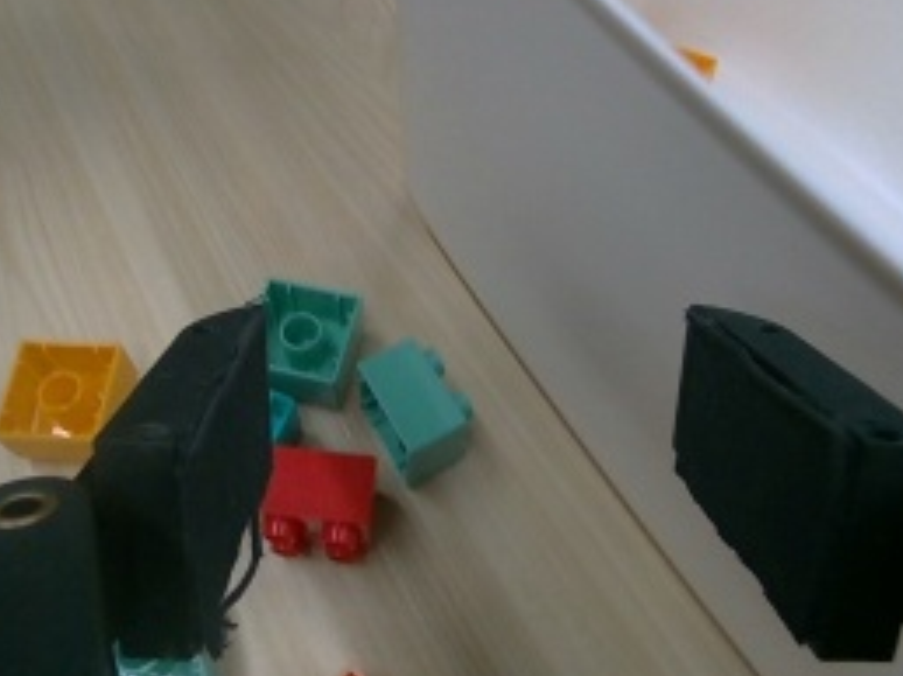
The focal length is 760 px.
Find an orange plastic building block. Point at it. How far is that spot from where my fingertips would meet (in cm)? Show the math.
Where the fingertips would meet: at (467, 366), depth ≈ 11.2 cm
Orange plastic building block: at (71, 383), depth ≈ 23.1 cm
Ahead = object depth − fingertip depth = 23.1 − 11.2 = 11.9 cm
Right of the fingertips ≈ -11.1 cm
Down from the fingertips ≈ 1.4 cm
Distance = √(ahead² + right² + down²) = √(11.9² + (-11.1)² + 1.4²) = 16.3 cm
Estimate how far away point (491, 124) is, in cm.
18.3
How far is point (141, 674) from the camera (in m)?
0.193
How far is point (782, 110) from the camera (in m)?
0.303
